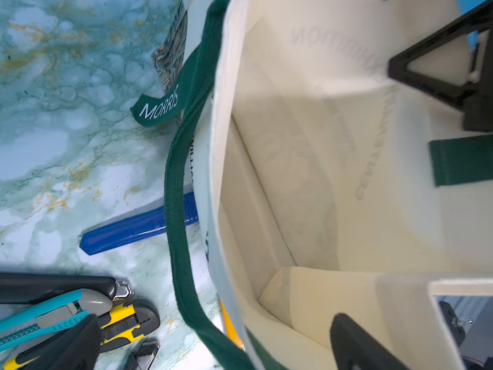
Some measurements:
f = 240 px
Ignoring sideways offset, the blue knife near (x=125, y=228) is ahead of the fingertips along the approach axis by 6.3 inches.
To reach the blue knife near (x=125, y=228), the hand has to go left.
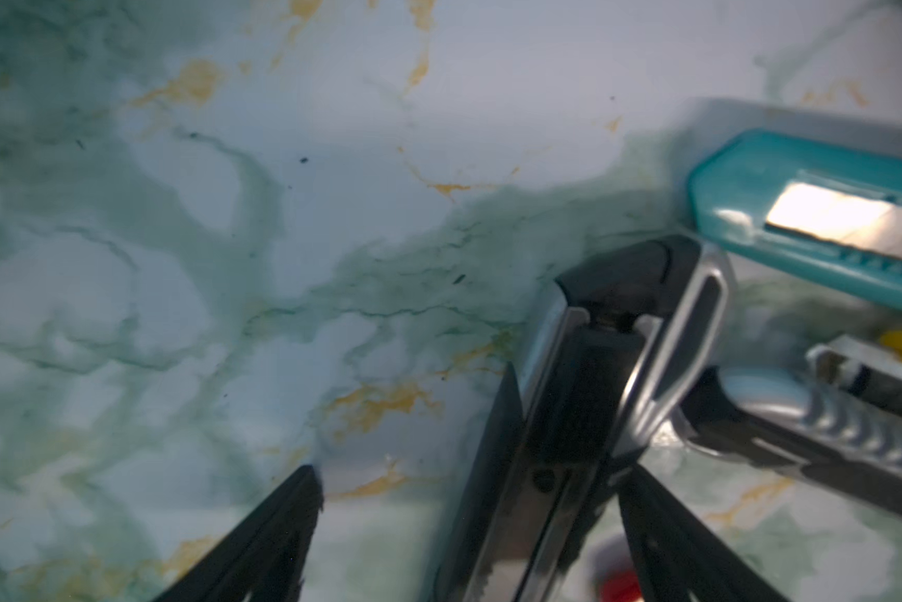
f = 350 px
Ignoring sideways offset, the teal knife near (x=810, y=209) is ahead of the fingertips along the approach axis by 0.4 inches.
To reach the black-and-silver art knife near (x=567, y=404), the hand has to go right.
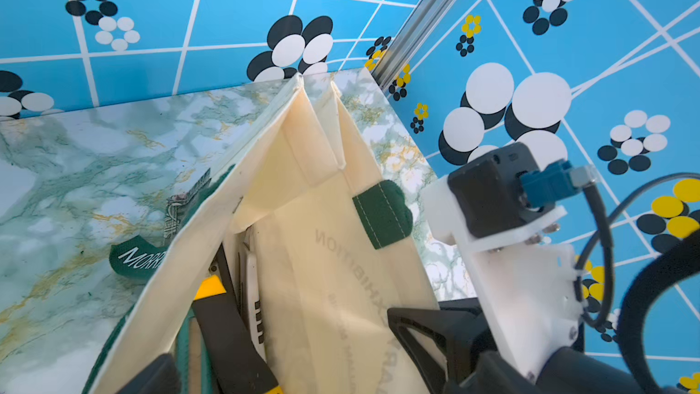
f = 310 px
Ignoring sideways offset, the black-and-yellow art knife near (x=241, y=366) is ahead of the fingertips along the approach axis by 4.7 inches.
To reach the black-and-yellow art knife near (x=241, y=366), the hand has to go left.
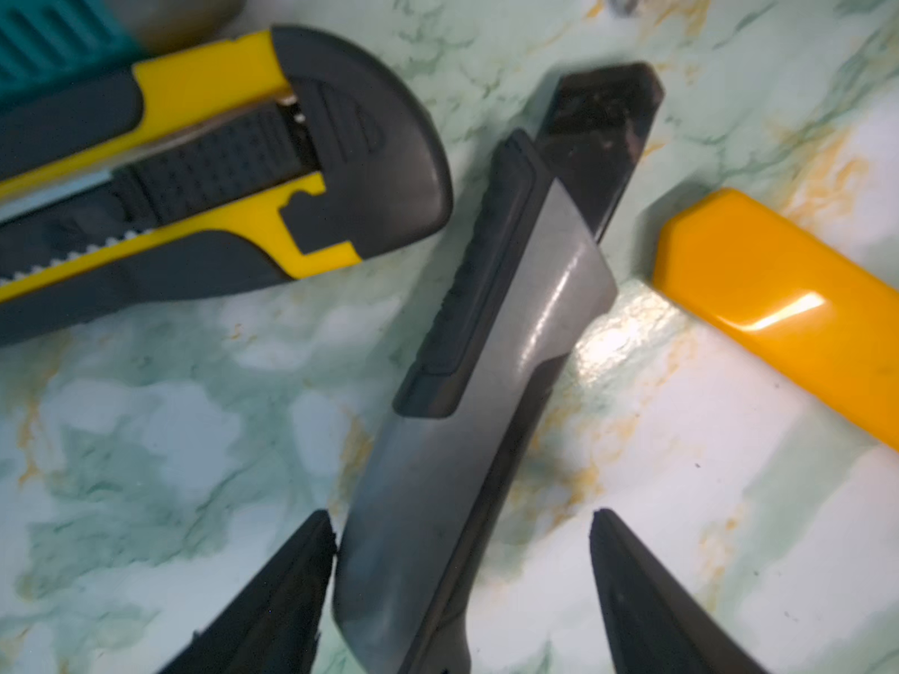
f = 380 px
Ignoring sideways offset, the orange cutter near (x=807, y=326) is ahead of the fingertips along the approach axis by 0.3 inches.
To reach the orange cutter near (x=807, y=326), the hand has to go right.
